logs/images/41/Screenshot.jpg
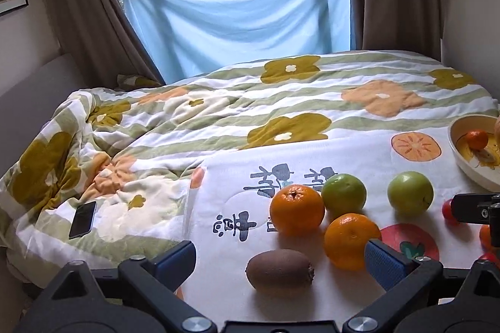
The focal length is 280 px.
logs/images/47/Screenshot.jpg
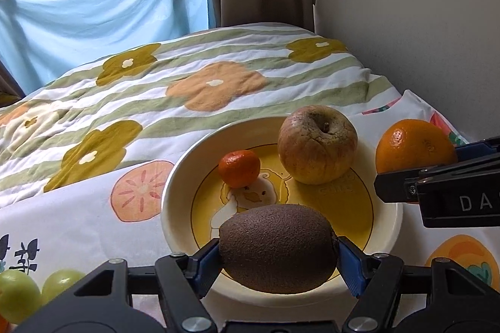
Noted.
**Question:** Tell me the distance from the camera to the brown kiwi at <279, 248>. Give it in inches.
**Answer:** 4.8 inches

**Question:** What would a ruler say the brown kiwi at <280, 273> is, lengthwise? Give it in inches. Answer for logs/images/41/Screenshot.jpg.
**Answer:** 2.5 inches

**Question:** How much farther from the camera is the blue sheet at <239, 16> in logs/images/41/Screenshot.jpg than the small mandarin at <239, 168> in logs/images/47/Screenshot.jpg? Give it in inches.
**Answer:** 45.0 inches

